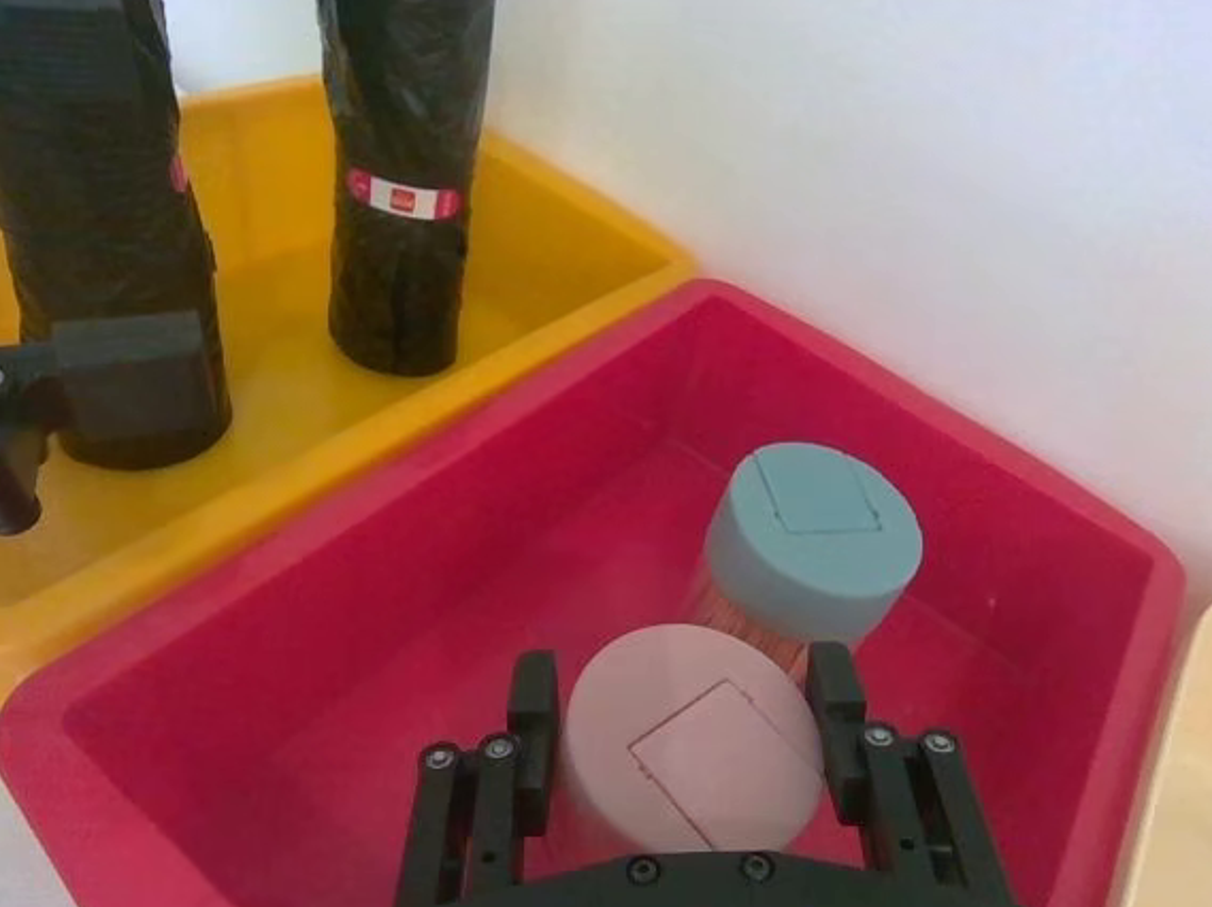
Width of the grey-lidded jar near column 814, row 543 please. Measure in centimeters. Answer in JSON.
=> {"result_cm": 4.4}
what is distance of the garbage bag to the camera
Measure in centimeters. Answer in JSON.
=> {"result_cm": 19.0}
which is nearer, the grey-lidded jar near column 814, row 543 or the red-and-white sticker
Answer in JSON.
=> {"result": "grey-lidded jar"}
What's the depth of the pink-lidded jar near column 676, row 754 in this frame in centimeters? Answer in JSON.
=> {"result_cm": 13.6}
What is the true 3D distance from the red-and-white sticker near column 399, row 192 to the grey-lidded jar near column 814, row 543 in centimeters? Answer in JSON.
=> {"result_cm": 16.7}
